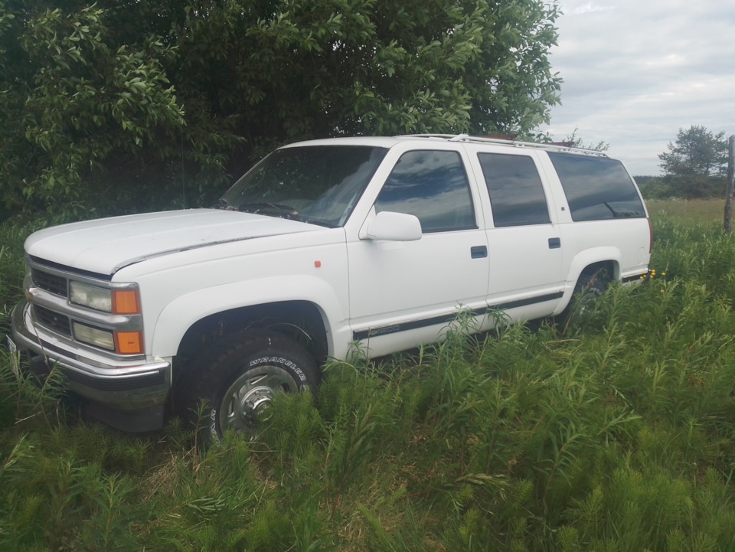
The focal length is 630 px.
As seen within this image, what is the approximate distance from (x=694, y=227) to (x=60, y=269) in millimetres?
10646

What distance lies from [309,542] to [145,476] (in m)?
1.17

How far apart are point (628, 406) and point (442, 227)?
5.29 ft

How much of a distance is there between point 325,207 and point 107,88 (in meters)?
2.79

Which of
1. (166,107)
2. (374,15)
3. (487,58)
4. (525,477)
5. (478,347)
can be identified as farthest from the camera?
(487,58)

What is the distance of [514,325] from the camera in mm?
4336

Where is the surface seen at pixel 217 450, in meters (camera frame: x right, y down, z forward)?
(-0.73, 0.84, 3.06)

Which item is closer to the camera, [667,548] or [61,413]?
[667,548]

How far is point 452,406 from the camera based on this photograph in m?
3.31

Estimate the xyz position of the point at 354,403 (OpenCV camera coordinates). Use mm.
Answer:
(-65, 656, 3273)

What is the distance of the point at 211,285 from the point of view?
314 cm

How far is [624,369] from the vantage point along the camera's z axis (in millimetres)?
3912

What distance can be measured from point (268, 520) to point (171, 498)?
55 cm

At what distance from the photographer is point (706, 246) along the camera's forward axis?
7750 millimetres

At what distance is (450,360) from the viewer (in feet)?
12.5

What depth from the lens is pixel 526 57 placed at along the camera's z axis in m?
8.53

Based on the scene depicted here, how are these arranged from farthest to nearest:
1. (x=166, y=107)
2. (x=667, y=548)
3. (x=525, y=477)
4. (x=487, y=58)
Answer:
(x=487, y=58) → (x=166, y=107) → (x=525, y=477) → (x=667, y=548)

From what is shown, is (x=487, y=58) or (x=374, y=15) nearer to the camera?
(x=374, y=15)

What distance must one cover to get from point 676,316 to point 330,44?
4.07m

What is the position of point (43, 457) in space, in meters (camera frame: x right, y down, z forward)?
(-1.42, 0.79, 2.77)

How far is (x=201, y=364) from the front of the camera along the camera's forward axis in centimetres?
321

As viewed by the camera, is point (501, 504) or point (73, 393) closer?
point (501, 504)

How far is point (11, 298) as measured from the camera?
4770 millimetres
